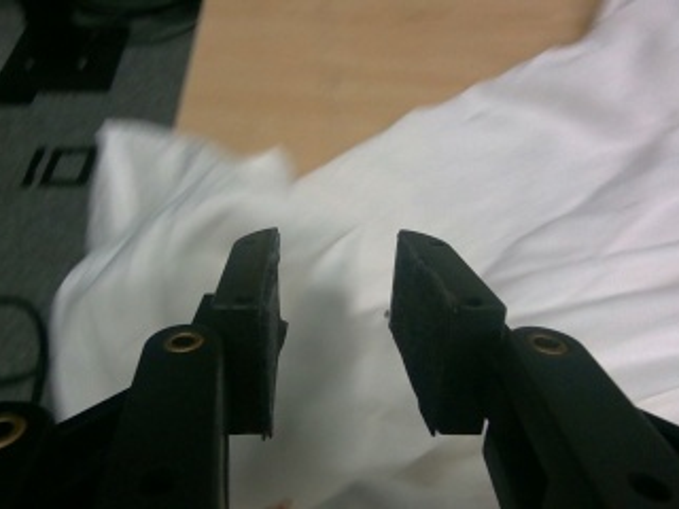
Query: Tell me the distance from the viewpoint to the point at (469,88). Round it.
Result: Around 27 cm.
Query: What depth does the camera see the garment at (535,160) at? Round it.
Result: Around 24 cm.
Query: Measure how much further back the point at (325,126) is relative to the point at (251,223). Round it.
Result: Around 4 cm.
